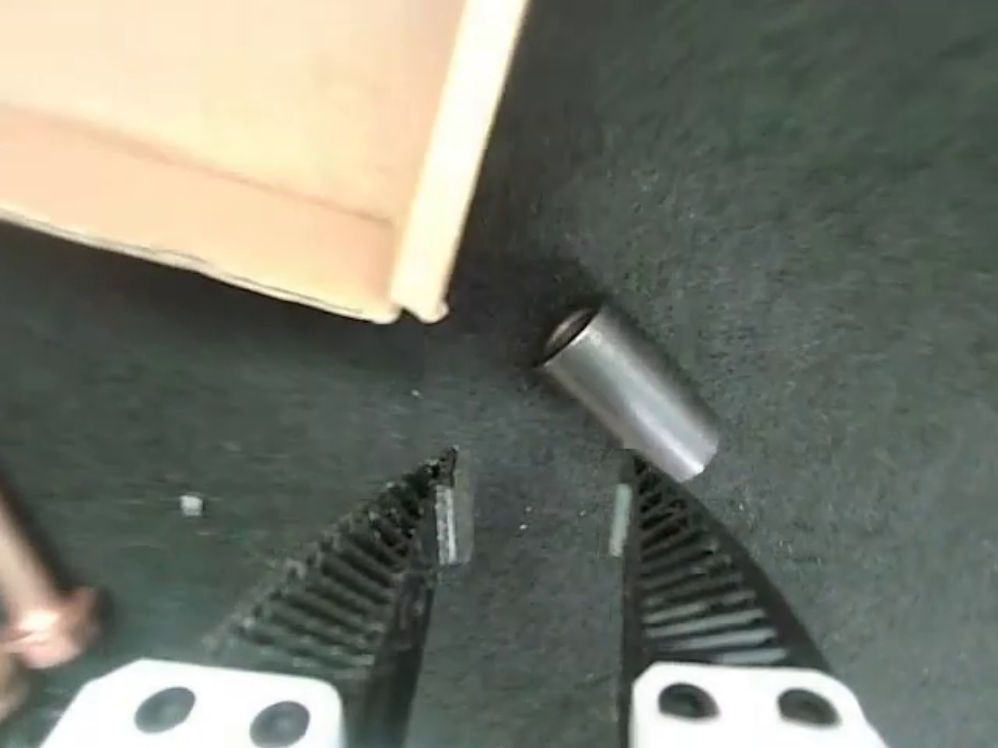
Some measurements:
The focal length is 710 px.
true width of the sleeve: 2 cm.
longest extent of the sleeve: 4 cm.
